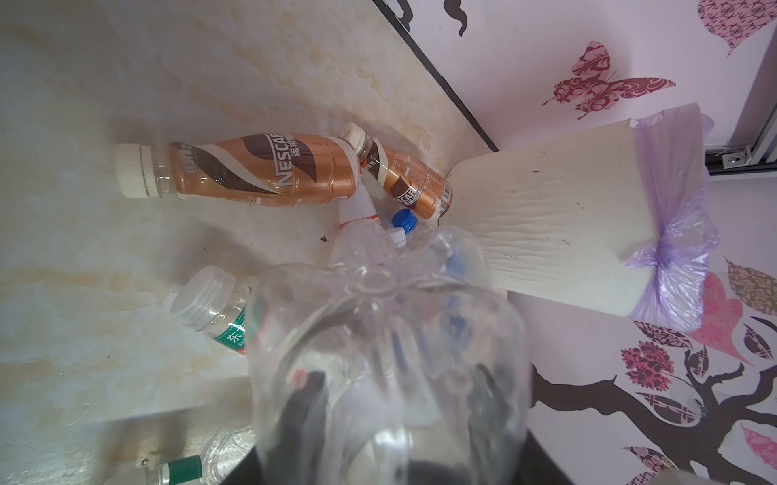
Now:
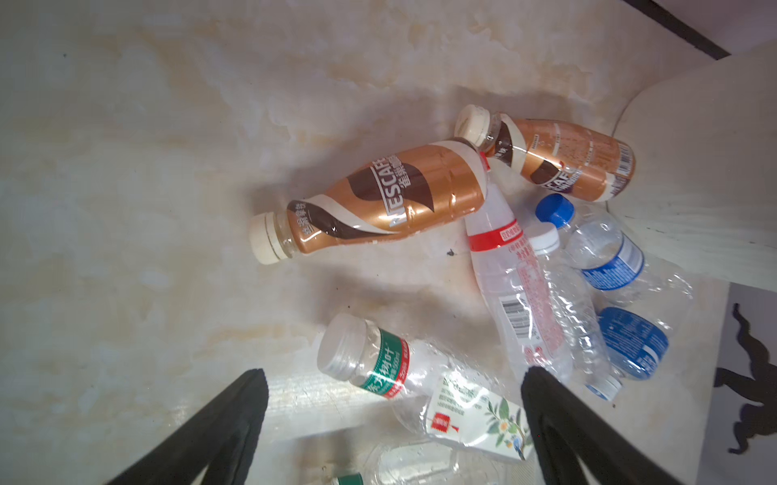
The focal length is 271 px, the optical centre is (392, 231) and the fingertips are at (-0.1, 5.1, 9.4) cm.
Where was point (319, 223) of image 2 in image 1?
[206, 167]
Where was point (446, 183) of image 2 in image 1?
[329, 167]
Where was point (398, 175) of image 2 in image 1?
[290, 146]
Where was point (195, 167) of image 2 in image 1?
[46, 71]
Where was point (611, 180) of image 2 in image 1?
[439, 203]
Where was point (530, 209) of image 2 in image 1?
[389, 219]
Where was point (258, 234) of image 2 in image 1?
[129, 161]
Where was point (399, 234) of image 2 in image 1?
[283, 198]
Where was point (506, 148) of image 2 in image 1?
[374, 162]
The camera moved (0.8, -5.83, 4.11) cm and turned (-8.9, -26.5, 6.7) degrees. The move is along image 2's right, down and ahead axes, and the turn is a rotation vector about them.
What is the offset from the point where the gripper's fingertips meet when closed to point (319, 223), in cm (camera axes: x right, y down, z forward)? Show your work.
In image 1: (206, 167)
Lens distortion: small
With the camera's turn undone = (206, 167) rotated by (8.9, 26.5, -6.7) degrees = (343, 149)
Disparity in y = 149 - 223 = -74 px
Pixels from centre = 149 - 231 = -82 px
Depth = (focal length × move down - pixels from centre × move ahead) / disparity = (271 × (-5.83) - (-82) × 4.11) / (-74) = (-1579.93 - (-337.02)) / (-74) = -1242.91 / (-74) = 16.8 cm
Right of the camera = (x - centre x) × depth / focal length = (319 - 392) × 16.8 / 271 = -4.5 cm
Down from the camera = (y - centre y) × depth / focal length = (223 - 231) × 16.8 / 271 = -0.5 cm
Offset = (right, down, depth) - fingertips = (-4.5, -0.5, 16.8) - (-0.1, 5.1, 9.4) = (-4.4, -5.6, 7.4) cm
Would the fingertips close on that exact spot? no
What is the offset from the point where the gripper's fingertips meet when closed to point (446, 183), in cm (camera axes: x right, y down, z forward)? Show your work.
In image 1: (329, 167)
Lens distortion: small
With the camera's turn undone = (329, 167) rotated by (8.9, 26.5, -6.7) degrees = (447, 121)
Disparity in y = 121 - 183 = -62 px
Pixels from centre = 121 - 231 = -110 px
Depth = (focal length × move down - pixels from centre × move ahead) / disparity = (271 × (-5.83) - (-110) × 4.11) / (-62) = (-1579.93 - (-452.1)) / (-62) = -1127.83 / (-62) = 18.2 cm
Right of the camera ≈ 3.6 cm
Down from the camera ≈ -3.0 cm
Offset = (right, down, depth) - fingertips = (3.6, -3.0, 18.2) - (-0.1, 5.1, 9.4) = (3.7, -8.1, 8.8) cm
Would the fingertips close on that exact spot? no
